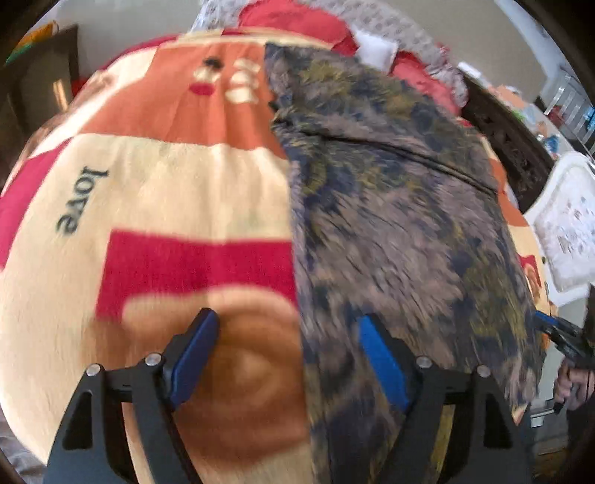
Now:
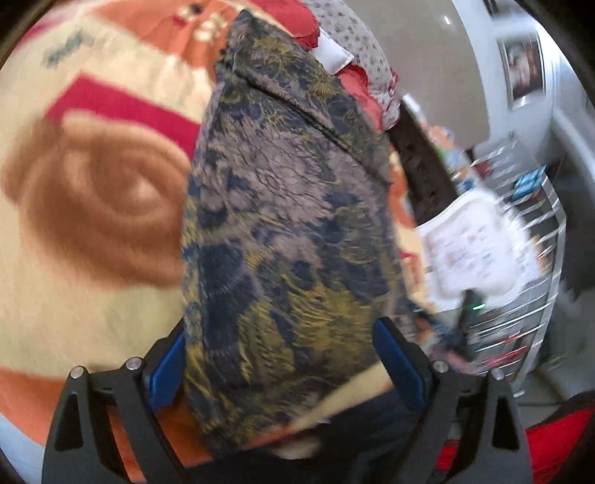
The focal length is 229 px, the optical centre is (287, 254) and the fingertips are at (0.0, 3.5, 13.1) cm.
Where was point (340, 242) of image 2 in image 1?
[470, 318]
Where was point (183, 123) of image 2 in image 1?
[267, 250]
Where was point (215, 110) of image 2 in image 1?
[302, 216]
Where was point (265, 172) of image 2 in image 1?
[384, 271]
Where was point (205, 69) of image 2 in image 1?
[263, 145]
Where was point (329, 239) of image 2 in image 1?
[461, 323]
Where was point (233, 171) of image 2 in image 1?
[350, 299]
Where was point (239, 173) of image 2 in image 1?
[358, 297]
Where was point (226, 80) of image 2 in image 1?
[297, 153]
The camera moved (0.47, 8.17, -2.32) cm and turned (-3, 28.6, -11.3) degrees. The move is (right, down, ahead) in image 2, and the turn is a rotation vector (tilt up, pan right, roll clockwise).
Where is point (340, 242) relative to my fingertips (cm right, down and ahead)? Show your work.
In image 1: (470, 318)
Lens distortion: too large to triangulate
Estimated depth ≈ 23.4 cm
Right of the camera = (x - centre x) · depth / focal length = (340 - 287) · 23.4 / 229 = 5.4 cm
Down from the camera = (y - centre y) · depth / focal length = (242 - 254) · 23.4 / 229 = -1.2 cm
From the fingertips = (right, down, depth) - fingertips = (5.4, -1.2, 23.4) - (0.0, 3.5, 13.1) = (5.4, -4.7, 10.3) cm
Between the fingers? no
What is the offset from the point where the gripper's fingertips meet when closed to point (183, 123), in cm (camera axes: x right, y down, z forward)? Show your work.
In image 1: (267, 250)
Lens distortion: too large to triangulate
Estimated depth ≈ 13.8 cm
Right of the camera ≈ -7.8 cm
Down from the camera ≈ -9.9 cm
From the fingertips = (right, down, depth) - fingertips = (-7.8, -9.9, 13.8) - (0.0, 3.5, 13.1) = (-7.8, -13.4, 0.7) cm
Between the fingers? no
